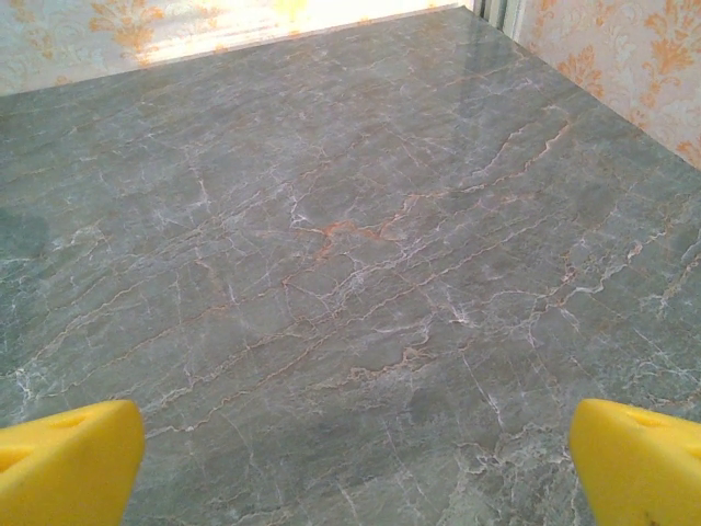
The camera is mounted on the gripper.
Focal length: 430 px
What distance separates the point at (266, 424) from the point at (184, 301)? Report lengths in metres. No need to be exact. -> 0.08 m
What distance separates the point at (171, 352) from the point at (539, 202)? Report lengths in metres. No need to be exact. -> 0.20 m
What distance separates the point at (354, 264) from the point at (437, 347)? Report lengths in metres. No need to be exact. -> 0.06 m
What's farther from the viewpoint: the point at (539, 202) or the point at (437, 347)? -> The point at (539, 202)
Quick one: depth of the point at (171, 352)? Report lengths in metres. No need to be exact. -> 0.18 m
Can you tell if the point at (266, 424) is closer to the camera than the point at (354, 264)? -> Yes
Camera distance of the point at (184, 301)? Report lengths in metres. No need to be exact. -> 0.20 m
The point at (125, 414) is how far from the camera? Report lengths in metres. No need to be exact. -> 0.09 m
